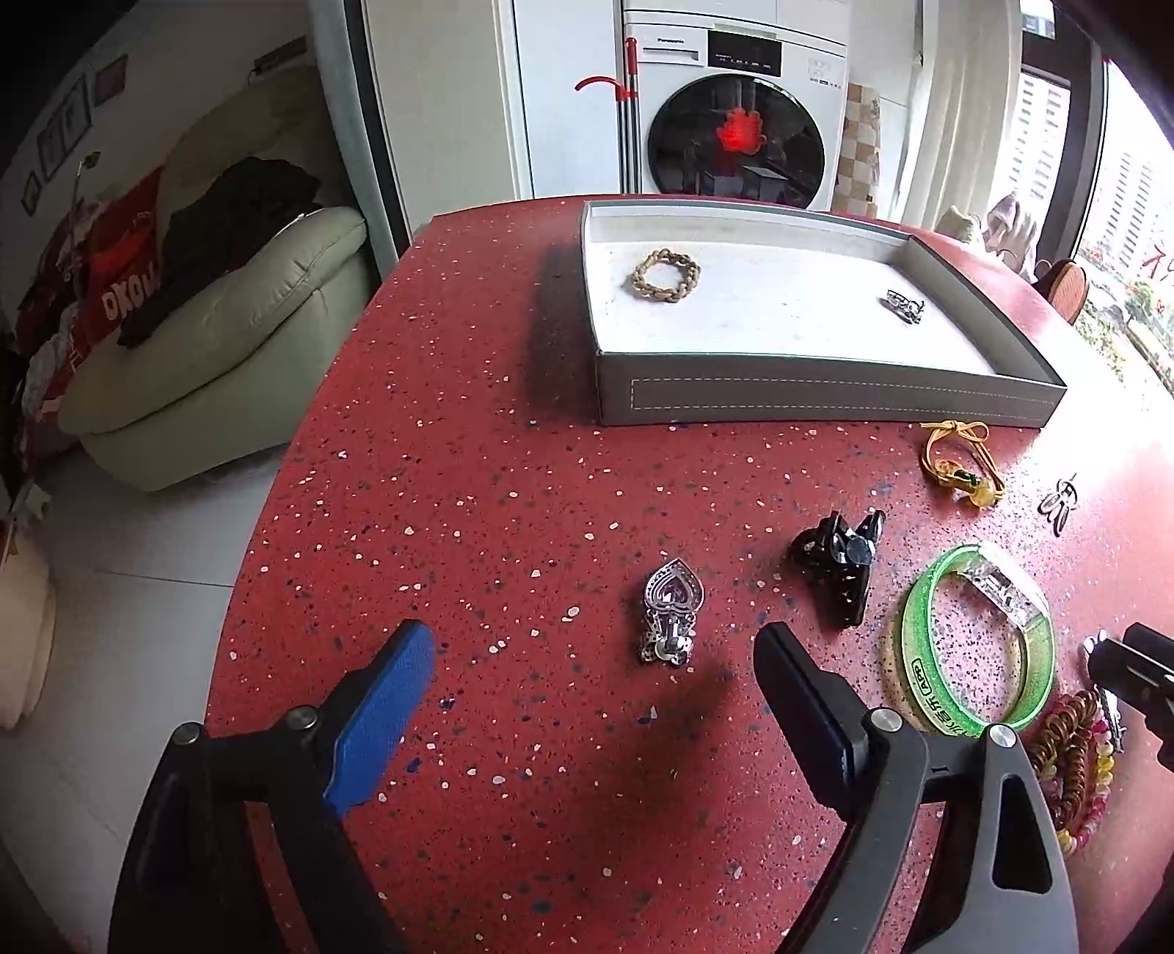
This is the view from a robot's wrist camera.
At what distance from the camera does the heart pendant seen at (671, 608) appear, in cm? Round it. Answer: Looks like 13 cm.
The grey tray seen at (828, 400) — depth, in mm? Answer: Somewhere near 171 mm.
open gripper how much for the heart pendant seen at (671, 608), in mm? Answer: Just about 16 mm.
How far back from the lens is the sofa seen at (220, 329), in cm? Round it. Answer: Looks like 59 cm.
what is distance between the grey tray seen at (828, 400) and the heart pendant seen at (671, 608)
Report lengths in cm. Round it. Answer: approx 12 cm
